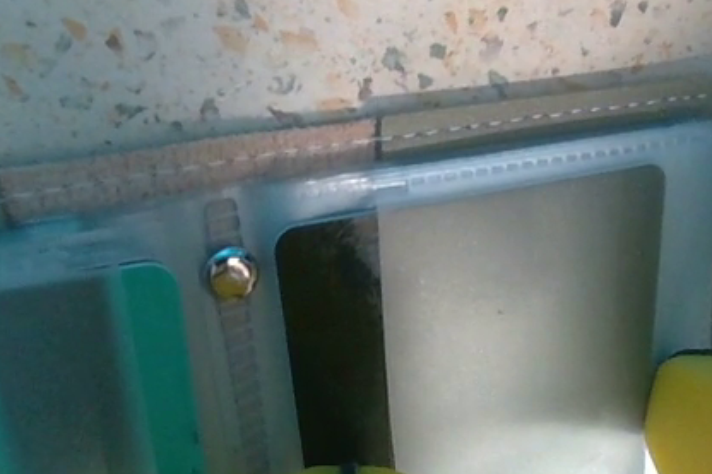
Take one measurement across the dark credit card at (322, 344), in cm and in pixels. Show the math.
True size ≈ 1.3 cm
Edges: (288, 347), (384, 340)
Size in the image = √((384 - 288)² + (347 - 340)²) = 96 px
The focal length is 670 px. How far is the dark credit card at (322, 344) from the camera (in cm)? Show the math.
Depth = focal length × true size / size in the image = 670 × 1.3 / 96 = 9.1 cm
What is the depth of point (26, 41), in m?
0.070
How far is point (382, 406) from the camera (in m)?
0.091
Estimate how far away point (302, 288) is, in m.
0.084
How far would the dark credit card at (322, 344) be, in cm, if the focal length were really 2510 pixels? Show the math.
Depth = focal length × true size / size in the image = 2510 × 1.3 / 96 = 34.0 cm
